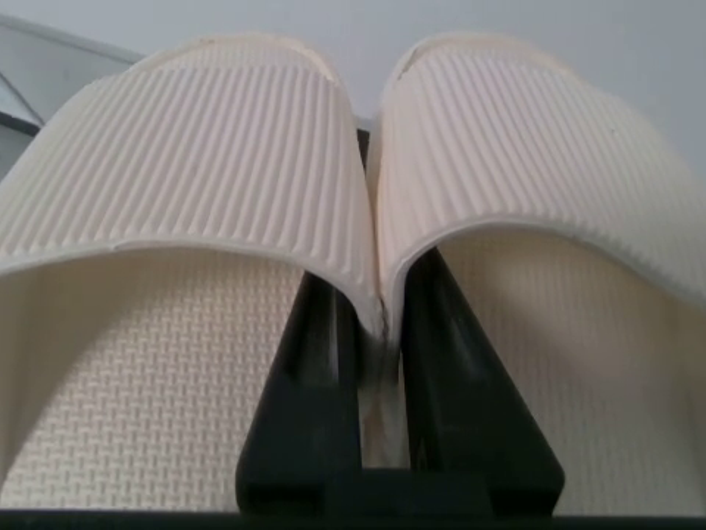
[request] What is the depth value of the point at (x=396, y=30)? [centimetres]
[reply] 39.8
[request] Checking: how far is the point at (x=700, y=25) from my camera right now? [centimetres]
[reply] 39.6
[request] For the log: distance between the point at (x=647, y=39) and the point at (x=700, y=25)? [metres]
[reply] 0.050
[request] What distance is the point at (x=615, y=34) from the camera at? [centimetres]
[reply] 39.3
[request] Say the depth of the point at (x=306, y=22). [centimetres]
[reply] 41.7
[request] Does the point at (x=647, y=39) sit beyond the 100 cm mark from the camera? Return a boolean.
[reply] false
